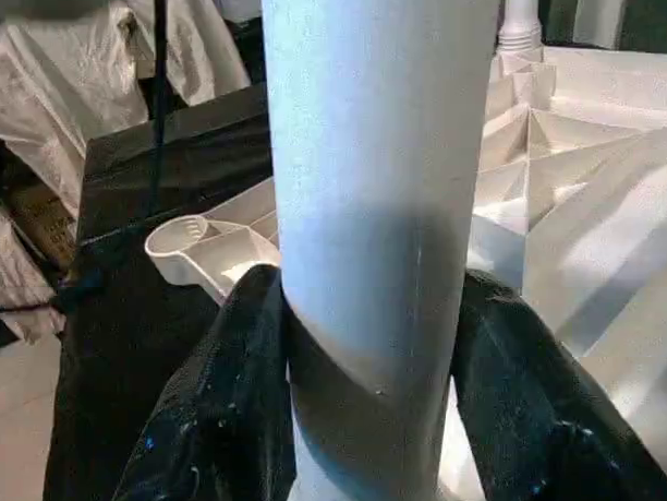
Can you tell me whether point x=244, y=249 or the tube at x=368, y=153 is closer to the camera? the tube at x=368, y=153
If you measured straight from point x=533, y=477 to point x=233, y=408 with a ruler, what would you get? ~0.05 m
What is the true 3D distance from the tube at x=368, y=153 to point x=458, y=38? ~0.02 m
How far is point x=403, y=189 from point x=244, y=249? ~0.28 m
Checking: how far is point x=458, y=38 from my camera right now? ~0.06 m
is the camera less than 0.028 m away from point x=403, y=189 no
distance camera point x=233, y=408 ~0.06 m
